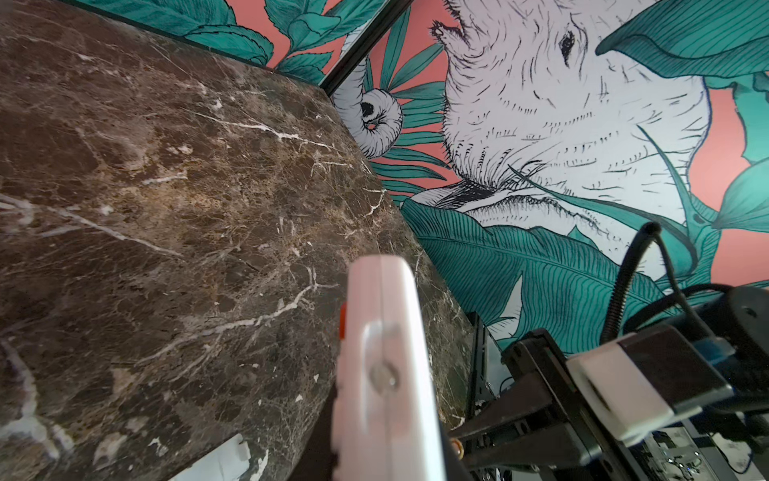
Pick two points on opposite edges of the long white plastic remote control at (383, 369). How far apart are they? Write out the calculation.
Physical size: about 2.2 cm
Edge pixels: (336, 372), (429, 367)
Size in pixels = sqrt((429 - 336)^2 + (372 - 367)^2) = 93 px
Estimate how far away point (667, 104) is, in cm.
51.5
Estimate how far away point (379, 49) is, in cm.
69.8
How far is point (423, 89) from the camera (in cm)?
68.0
